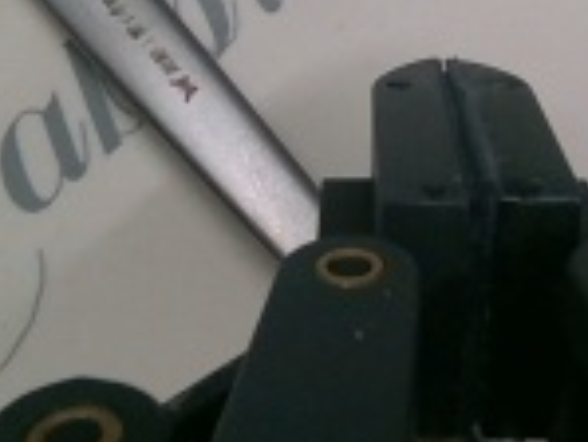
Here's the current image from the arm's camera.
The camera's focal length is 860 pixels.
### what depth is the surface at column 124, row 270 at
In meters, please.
I'd estimate 0.109 m.

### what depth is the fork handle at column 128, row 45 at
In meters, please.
I'd estimate 0.115 m.

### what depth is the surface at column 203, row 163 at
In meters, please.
I'd estimate 0.112 m.

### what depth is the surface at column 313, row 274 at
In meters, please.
I'd estimate 0.073 m.

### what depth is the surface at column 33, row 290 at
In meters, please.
I'd estimate 0.107 m.

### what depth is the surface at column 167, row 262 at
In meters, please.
I'd estimate 0.109 m.

